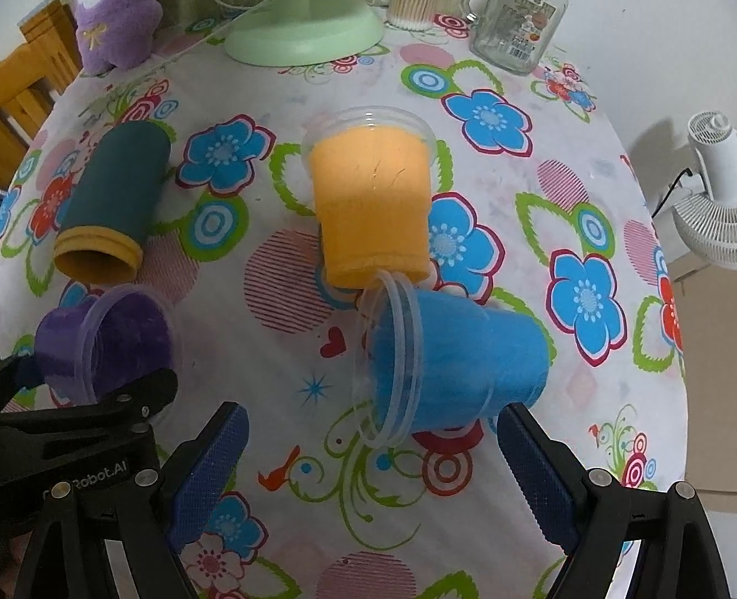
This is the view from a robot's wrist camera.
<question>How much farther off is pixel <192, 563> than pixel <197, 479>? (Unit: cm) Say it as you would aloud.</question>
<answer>Six centimetres</answer>
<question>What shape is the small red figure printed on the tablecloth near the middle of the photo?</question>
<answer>Heart</answer>
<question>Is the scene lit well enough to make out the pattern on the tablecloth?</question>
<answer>Yes, the light is good enough to see the printed flowers clearly.</answer>
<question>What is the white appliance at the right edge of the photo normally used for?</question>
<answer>Blowing air to cool people</answer>
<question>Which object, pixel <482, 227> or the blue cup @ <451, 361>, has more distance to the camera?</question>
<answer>Pixel <482, 227></answer>
